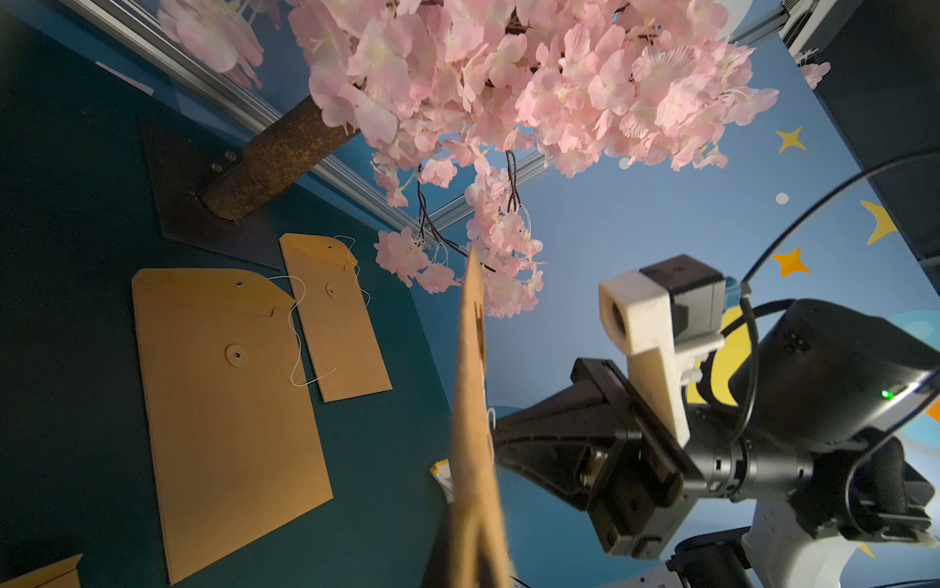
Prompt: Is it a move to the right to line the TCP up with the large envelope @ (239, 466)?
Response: Nope.

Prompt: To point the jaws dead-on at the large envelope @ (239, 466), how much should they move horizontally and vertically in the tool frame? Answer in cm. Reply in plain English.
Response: To line the gripper up with the large envelope @ (239, 466) in its own frame, it should move 21 cm left and 16 cm down.

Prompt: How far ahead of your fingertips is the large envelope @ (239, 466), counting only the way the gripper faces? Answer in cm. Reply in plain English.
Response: The axial distance from the jaws to the large envelope @ (239, 466) is 15 cm.

